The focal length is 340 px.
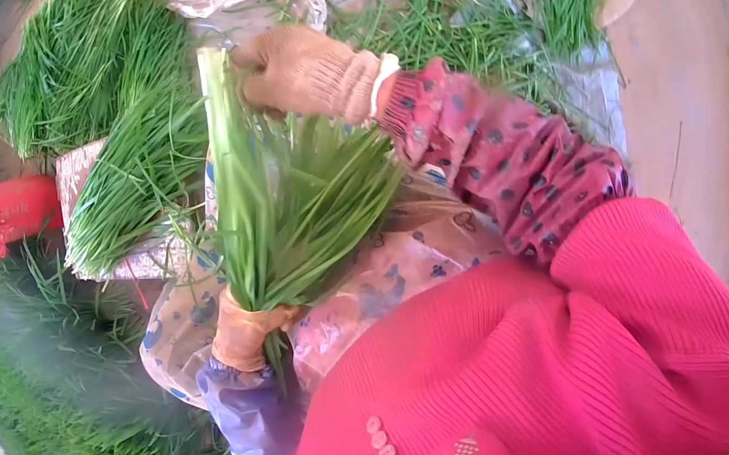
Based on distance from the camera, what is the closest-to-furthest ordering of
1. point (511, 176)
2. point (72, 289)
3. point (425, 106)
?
point (425, 106), point (511, 176), point (72, 289)

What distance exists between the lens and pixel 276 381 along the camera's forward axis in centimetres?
34.8

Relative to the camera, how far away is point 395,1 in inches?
27.93

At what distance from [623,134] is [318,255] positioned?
966 millimetres

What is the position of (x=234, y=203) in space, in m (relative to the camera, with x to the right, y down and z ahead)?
(-0.107, -0.020, 0.262)

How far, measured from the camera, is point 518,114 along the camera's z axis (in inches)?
9.09

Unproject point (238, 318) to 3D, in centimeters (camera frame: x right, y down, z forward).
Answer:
(-13.0, 9.7, 32.6)

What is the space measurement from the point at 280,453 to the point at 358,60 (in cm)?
38.7

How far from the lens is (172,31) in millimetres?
710

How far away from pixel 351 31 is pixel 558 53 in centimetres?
55.6

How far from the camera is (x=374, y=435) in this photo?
0.625ft

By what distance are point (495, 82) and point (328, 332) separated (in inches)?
27.15

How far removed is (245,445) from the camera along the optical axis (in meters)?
0.29

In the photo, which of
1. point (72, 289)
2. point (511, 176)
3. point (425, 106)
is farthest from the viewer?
point (72, 289)

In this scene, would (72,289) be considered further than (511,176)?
Yes

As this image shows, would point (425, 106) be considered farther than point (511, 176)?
No

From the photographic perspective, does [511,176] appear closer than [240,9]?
Yes

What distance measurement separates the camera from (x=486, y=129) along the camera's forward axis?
0.23 m

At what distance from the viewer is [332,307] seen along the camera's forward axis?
319mm

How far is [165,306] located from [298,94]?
44.0 cm

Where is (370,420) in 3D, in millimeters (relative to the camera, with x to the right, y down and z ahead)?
(6, 131, 200)

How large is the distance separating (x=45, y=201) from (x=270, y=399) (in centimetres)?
107.7

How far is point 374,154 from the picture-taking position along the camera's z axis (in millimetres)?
337
